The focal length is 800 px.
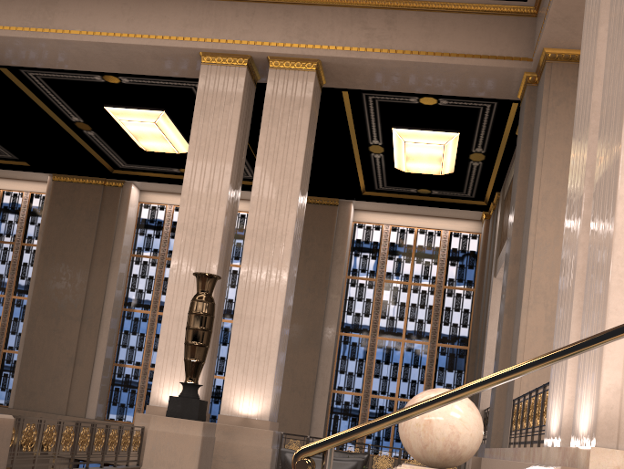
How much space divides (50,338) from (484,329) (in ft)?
32.5

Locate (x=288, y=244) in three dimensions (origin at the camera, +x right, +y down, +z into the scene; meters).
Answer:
(-0.34, 0.14, 11.47)

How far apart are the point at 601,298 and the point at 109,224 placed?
52.3ft

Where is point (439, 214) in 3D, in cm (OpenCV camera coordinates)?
(294, -43, 1872)

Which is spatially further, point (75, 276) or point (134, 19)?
point (75, 276)

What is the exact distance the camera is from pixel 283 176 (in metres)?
11.7

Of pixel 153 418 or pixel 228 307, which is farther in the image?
pixel 228 307

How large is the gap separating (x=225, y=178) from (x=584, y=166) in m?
6.87

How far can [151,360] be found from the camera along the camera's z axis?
61.8 feet

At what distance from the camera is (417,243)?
18.8 meters

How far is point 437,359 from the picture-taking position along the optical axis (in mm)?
18013

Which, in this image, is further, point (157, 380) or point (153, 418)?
point (157, 380)

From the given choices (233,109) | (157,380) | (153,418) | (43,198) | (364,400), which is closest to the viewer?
(153,418)

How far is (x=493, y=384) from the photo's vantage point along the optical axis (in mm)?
3734

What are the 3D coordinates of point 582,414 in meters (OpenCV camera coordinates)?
(1.60, 1.06, 4.66)

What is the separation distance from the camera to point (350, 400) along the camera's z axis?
18.0 m

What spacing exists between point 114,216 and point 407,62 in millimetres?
9756

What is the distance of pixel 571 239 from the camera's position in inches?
232

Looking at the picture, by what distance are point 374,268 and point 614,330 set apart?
49.2 feet

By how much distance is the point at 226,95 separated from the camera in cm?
1218

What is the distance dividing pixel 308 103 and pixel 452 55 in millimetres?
2131

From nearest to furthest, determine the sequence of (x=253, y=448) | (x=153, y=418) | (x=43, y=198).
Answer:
1. (x=153, y=418)
2. (x=253, y=448)
3. (x=43, y=198)

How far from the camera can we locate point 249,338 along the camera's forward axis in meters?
11.2
